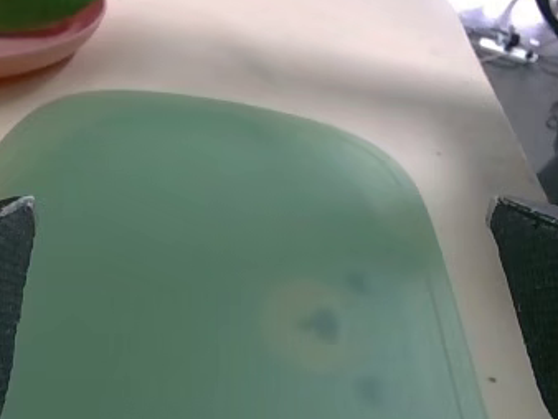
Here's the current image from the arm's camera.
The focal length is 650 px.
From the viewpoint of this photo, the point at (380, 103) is 0.425 m away.
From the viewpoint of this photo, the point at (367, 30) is 0.528 m away.
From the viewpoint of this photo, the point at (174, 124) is 0.345 m away.
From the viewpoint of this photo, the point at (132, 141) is 0.325 m away.
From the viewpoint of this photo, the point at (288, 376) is 0.233 m away.
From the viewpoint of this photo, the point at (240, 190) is 0.312 m away.
